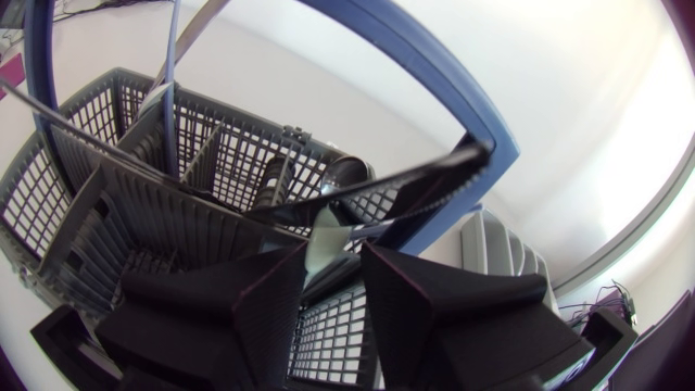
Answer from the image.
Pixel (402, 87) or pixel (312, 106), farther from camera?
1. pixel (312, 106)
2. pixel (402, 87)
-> 2. pixel (402, 87)
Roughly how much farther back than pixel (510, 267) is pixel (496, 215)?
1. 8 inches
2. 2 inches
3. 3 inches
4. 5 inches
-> 3. 3 inches
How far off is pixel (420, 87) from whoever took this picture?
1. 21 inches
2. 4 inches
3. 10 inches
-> 1. 21 inches
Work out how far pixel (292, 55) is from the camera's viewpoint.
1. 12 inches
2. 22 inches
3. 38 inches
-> 2. 22 inches
